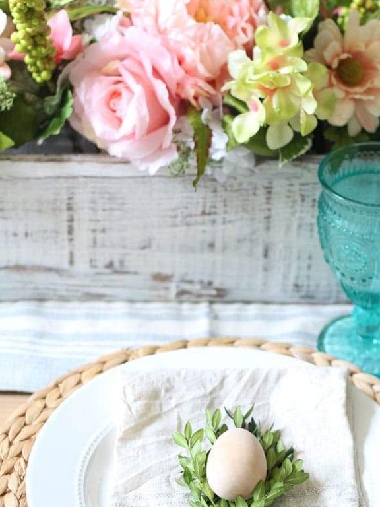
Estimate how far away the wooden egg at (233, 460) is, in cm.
63.3
